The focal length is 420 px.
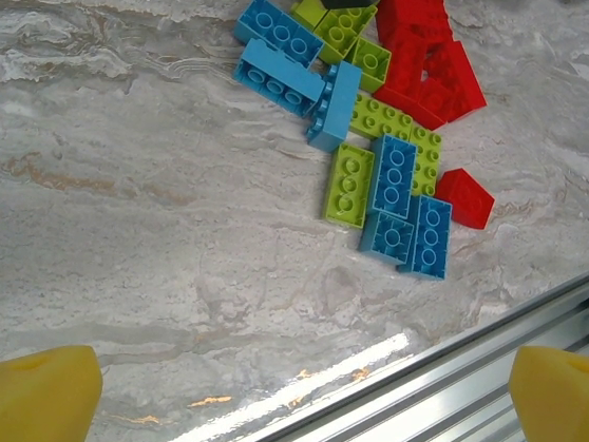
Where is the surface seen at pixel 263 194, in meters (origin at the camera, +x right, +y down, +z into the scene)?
(-0.023, -0.020, 0.312)

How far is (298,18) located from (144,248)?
20.9cm

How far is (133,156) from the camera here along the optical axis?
28.6cm

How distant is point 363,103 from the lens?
34.3 centimetres

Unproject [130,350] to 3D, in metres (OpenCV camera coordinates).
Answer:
(-0.105, 0.083, 0.266)

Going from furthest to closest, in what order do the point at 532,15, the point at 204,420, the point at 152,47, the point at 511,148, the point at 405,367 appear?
1. the point at 532,15
2. the point at 511,148
3. the point at 405,367
4. the point at 152,47
5. the point at 204,420

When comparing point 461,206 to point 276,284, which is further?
point 461,206

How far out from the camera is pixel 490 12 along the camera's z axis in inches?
16.75

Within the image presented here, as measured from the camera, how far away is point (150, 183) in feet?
0.942

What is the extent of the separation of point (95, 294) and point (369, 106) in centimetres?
24.9

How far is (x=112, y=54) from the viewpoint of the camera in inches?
11.52

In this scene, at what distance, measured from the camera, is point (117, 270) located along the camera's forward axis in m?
0.271

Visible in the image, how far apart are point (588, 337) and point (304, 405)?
0.297 meters

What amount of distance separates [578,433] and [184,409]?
9.79 inches

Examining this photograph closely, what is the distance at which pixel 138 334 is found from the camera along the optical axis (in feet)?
0.883

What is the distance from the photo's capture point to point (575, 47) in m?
0.461

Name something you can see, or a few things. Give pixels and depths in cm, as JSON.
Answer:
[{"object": "metal rail", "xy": [483, 381], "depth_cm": 35.0}]
